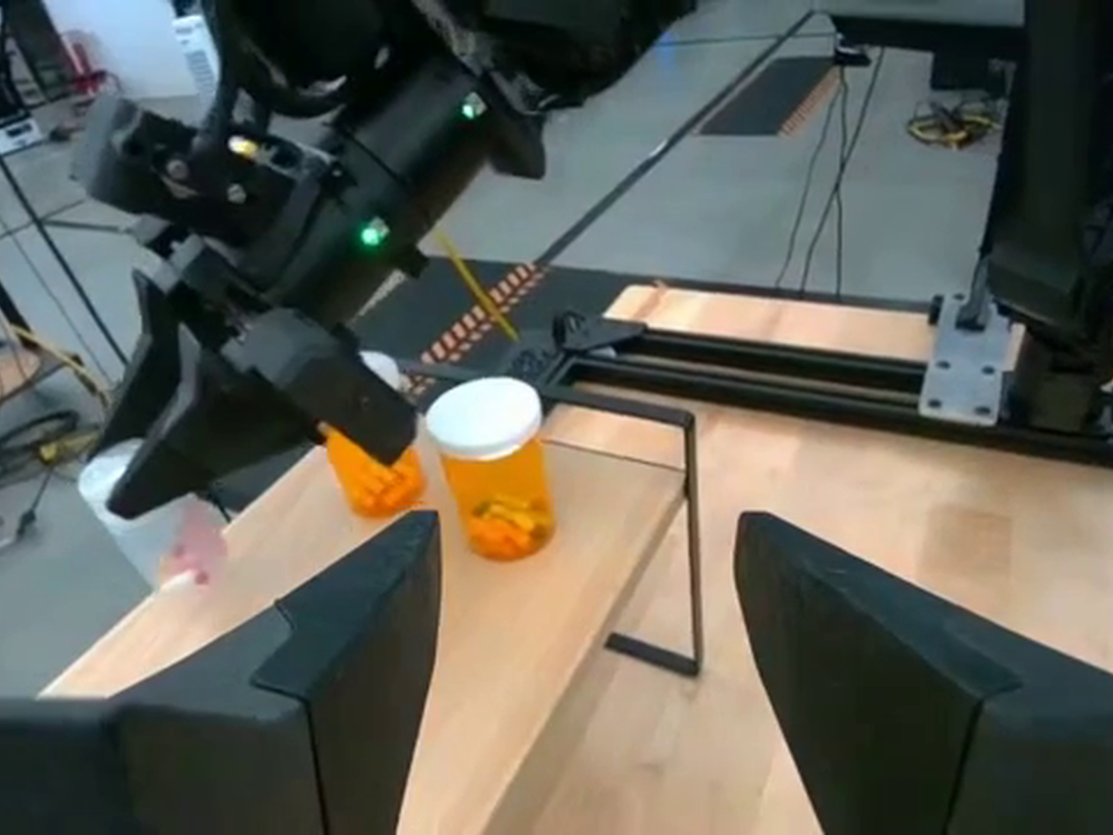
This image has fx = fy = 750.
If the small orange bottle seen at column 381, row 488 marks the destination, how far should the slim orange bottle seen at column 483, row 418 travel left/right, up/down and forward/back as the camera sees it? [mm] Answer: 50 mm to the left, 32 mm down and 58 mm forward
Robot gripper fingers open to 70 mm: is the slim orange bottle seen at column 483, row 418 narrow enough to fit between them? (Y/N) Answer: Y
